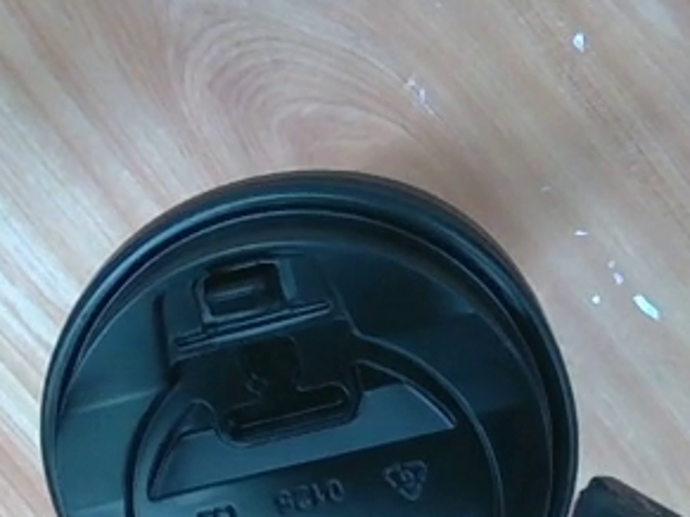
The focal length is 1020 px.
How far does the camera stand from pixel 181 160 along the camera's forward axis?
26.9 centimetres

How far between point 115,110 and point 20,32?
0.101ft

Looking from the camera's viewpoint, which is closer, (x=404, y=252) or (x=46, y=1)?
(x=404, y=252)

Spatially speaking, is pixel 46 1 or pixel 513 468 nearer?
pixel 513 468

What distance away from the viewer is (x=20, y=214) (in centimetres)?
27.3

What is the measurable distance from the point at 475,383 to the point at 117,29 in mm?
156

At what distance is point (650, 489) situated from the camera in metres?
0.280

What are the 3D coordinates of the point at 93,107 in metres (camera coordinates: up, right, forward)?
(0.039, -0.065, 0.267)

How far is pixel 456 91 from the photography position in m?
0.262

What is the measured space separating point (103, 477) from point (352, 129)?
13.4 cm

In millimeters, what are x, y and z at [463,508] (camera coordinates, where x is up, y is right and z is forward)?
(-39, 18, 155)

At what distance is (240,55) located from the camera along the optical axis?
263 mm

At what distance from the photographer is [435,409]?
0.151 meters

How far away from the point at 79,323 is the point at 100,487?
0.085 feet

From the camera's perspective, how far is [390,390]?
15.0cm

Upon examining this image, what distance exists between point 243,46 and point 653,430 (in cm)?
14.9

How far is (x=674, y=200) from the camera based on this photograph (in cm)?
26.5

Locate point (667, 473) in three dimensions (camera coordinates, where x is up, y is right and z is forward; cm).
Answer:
(-6.0, 8.9, 27.9)

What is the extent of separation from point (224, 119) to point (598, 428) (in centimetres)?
13.0

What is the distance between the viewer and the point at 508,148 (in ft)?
0.867
